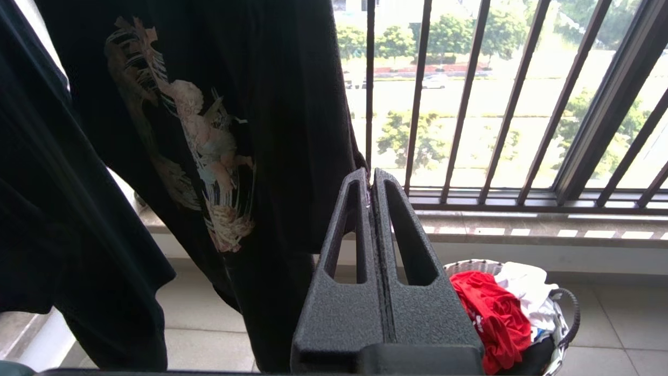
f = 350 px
Input: From where this photo was taken, how far away is pixel (49, 320)? (Unit: inches) Reply in plain English.
Output: That's 42.5 inches.
Input: I need to know which is nearer the camera, pixel (189, 322) or pixel (465, 266). Reply in plain English.
Output: pixel (465, 266)
Input: Guess how far pixel (176, 329) is from the lens. (Unit: inches) Reply in plain English.
Output: Roughly 48.1 inches.
Input: From where the camera stands, is pixel (573, 32) or pixel (568, 227) closer? Reply in plain English.
Output: Pixel (573, 32) is in front.
Input: Depth reading at pixel (558, 278)? (Unit: inches) Reply in plain English.
Output: 49.4 inches or so.
